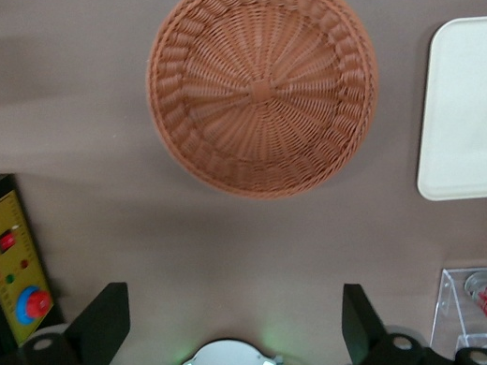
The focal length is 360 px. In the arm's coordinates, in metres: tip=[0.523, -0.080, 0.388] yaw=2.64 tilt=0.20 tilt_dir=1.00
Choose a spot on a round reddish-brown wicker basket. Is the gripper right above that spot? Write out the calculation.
Round reddish-brown wicker basket: pixel (261, 74)
Spot straight below the gripper: (258, 113)
Offset right in the picture ~ 0.006 m
Offset up in the picture ~ 0.053 m
Picture right, in the arm's axes = (cos(yaw), sin(yaw)) = (cos(2.64), sin(2.64)) = (-0.877, 0.481)
Picture up, in the arm's axes = (-sin(yaw), cos(yaw)) = (-0.481, -0.877)
Move = offset right * picture right + offset up * picture up = 0.006 * (-0.877, 0.481) + 0.053 * (-0.481, -0.877) = (-0.031, -0.044) m
Target = tip + move = (0.523, -0.080) + (-0.031, -0.044) = (0.492, -0.124) m
Distance to move = sqrt((-0.031)**2 + (-0.044)**2) = 0.054 m
Lined up (within 0.02 m)? 0.054 >= 0.02, so no
